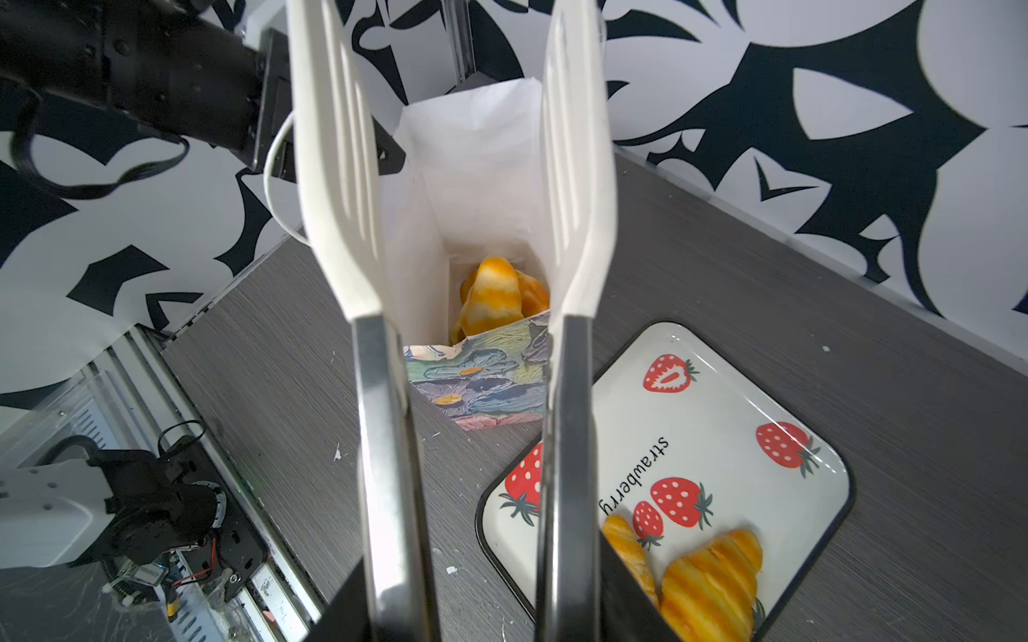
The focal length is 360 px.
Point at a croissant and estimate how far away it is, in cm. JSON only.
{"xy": [708, 589], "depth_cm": 33.3}
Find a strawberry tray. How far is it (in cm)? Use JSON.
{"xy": [712, 462], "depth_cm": 41.0}
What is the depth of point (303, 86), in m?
0.068
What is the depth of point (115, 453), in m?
0.338
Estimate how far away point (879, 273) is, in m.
0.460
